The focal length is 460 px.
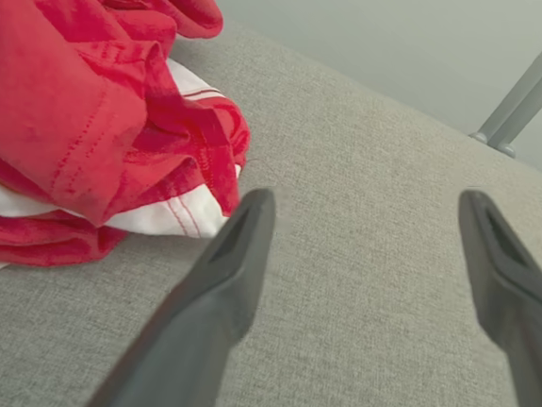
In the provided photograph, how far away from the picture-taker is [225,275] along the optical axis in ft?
0.272

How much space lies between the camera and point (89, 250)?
0.650 feet

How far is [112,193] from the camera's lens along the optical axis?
16.1 centimetres

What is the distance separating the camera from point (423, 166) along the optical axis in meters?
0.345

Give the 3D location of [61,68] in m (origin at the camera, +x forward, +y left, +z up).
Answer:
(0.159, 0.067, 0.044)

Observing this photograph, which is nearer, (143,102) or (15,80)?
(15,80)

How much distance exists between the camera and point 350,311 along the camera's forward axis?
0.753 feet

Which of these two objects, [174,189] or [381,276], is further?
[381,276]

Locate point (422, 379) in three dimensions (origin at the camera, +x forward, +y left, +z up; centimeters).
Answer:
(21.7, -7.4, -8.5)

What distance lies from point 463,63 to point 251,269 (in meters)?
0.711

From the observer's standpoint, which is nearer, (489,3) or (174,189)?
(174,189)

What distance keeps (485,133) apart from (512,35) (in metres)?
0.178

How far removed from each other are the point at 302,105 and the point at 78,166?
0.215m

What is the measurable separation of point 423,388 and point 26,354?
0.543 feet

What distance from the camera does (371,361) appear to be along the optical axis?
21.5cm

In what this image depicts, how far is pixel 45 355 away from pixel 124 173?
7.2 centimetres

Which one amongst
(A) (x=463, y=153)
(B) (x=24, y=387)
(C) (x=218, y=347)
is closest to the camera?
(C) (x=218, y=347)

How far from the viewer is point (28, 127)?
0.153 m

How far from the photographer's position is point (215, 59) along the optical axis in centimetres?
34.8

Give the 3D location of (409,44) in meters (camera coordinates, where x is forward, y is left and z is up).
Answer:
(0.684, -0.218, 0.252)

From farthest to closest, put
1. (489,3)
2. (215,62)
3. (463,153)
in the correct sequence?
(489,3)
(463,153)
(215,62)

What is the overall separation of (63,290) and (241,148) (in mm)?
116

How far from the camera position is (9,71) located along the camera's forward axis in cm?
15.2
